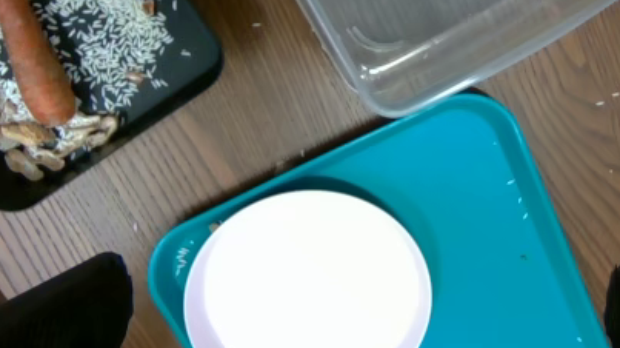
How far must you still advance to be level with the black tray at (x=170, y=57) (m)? Approximately 0.25 metres.
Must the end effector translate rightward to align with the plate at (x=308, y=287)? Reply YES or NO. NO.
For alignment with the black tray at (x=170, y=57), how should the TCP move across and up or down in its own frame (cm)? Left: 14 centimetres, down: 5 centimetres.
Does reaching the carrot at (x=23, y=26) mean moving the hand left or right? Left.
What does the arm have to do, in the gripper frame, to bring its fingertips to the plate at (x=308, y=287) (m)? Left: 0.05 metres, down: 0.22 metres, forward: 0.21 metres.
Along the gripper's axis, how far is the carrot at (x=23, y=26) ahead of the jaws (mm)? Approximately 227 millimetres.
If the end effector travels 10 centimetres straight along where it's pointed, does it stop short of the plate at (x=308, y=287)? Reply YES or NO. YES.
